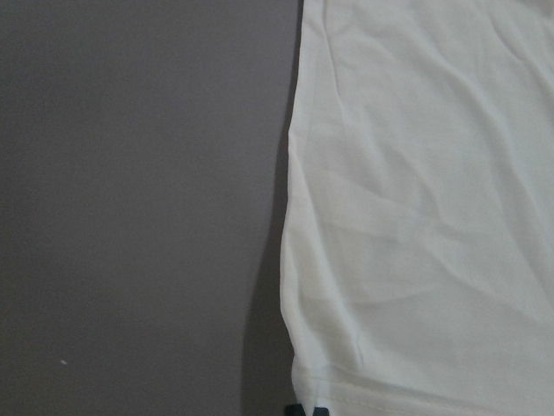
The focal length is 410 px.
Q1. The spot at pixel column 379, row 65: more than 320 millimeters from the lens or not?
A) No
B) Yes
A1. A

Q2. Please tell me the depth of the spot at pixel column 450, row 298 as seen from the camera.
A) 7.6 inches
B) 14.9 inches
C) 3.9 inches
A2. A

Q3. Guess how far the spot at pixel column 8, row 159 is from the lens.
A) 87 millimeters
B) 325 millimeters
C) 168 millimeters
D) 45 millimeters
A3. C

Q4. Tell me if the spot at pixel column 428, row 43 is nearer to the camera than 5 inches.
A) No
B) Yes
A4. A

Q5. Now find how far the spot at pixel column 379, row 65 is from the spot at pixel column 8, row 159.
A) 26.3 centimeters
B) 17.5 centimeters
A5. B

